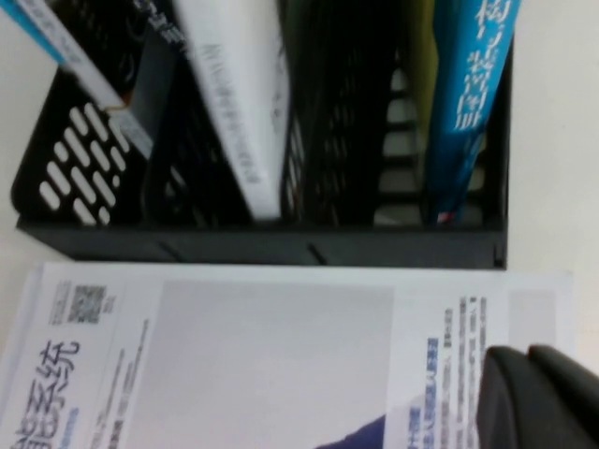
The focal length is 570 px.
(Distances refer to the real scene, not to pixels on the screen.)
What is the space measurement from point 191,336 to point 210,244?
0.05 m

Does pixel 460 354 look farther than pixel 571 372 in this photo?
Yes

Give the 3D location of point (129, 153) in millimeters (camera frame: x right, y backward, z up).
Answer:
(-117, -397, 58)

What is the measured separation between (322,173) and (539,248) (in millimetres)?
129

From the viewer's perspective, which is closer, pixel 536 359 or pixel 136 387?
pixel 536 359

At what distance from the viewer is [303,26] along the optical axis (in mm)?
297

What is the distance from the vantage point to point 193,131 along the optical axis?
324mm

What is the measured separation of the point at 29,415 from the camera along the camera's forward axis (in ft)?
1.02

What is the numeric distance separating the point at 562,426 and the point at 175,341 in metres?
0.24

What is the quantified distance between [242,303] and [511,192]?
165mm

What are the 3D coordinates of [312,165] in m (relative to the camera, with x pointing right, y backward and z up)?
(0.007, -0.263, 0.033)

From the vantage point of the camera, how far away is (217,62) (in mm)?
203

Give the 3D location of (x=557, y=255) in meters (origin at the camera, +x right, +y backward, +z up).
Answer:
(0.138, -0.304, -0.010)

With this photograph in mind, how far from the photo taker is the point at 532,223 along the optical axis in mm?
316

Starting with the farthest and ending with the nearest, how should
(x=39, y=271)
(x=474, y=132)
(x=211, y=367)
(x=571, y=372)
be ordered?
(x=39, y=271)
(x=211, y=367)
(x=474, y=132)
(x=571, y=372)

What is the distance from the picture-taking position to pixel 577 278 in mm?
296

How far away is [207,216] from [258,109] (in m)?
0.12

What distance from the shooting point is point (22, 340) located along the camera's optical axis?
33.4cm

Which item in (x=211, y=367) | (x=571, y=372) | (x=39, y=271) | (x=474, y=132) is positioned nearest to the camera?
(x=571, y=372)

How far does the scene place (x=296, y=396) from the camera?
271mm

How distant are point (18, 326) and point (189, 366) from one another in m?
0.12

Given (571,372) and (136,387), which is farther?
(136,387)

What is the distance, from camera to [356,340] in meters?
0.27
